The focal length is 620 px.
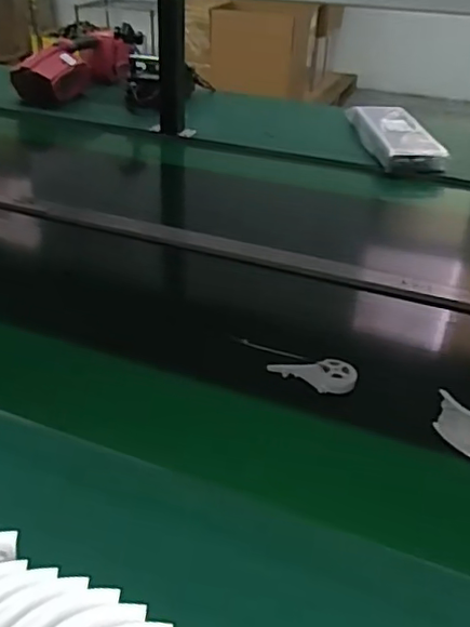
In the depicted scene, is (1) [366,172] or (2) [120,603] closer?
(2) [120,603]

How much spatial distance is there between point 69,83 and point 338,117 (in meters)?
0.66

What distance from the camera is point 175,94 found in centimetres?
126.1

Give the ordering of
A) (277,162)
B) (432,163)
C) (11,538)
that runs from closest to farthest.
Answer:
(11,538)
(432,163)
(277,162)

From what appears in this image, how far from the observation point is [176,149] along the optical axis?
1350mm

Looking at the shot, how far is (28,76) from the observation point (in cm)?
138.1

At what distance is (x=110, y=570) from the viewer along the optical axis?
451 millimetres

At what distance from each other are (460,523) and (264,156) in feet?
2.75

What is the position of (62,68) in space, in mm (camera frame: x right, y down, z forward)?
(-411, -582, 1444)

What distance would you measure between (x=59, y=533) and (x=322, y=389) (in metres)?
0.30

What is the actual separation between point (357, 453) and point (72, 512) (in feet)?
1.12

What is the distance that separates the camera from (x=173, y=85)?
125.3 centimetres

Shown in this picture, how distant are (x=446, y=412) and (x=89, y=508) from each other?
0.36 m

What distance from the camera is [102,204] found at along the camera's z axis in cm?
165.3

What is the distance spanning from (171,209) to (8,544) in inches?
41.56

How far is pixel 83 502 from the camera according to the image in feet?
2.04

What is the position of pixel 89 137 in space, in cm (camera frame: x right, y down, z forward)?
(-36.0, -43.3, 150.8)

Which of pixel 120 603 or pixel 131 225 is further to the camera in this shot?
pixel 131 225

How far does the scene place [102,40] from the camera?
61.33 inches

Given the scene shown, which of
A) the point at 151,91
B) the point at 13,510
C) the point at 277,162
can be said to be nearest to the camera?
the point at 13,510

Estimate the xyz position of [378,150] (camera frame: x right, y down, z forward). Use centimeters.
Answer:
(27.5, -31.3, 119.5)

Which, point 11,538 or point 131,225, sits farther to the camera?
point 131,225

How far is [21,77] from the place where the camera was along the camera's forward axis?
1388mm
